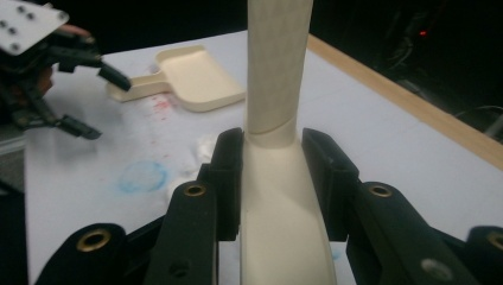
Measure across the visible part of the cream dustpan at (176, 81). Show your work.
Real size ≈ 18.5 cm
Opposite edges: (108, 91), (228, 74)
Size in the image = √((228 − 108)² + (91 − 74)²) = 121 px
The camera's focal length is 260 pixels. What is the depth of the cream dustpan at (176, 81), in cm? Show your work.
Distance from the camera = focal length × real size ÷ size in the image = 260 × 18.5 ÷ 121 = 39.8 cm
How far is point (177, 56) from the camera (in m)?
0.468
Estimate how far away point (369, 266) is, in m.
0.064
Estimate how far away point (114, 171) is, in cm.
28.3
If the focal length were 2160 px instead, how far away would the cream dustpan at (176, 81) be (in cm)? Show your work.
Distance from the camera = focal length × real size ÷ size in the image = 2160 × 18.5 ÷ 121 = 330.2 cm
